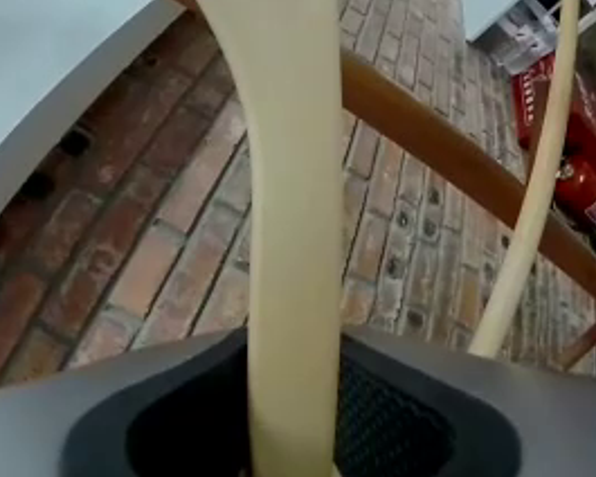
**Does the point at <104, 307> appear deeper in the image than the point at <291, 311>?
(A) No (B) Yes**
B

**I want to know how far the point at <104, 307> is from the point at <106, 223>.
(A) 17 cm (B) 30 cm (C) 6 cm (D) 10 cm**
D

**Does the point at <237, 221> lie farther from the camera than the point at <304, 61>?
(A) No (B) Yes**
B

**Of the point at <275, 448> and the point at <205, 142>, which sits deeper in the scene?
(A) the point at <205, 142> (B) the point at <275, 448>**
A

**Can you estimate how far the point at <304, 61> is from the point at <291, 311>?
(A) 10 cm (B) 7 cm**
B

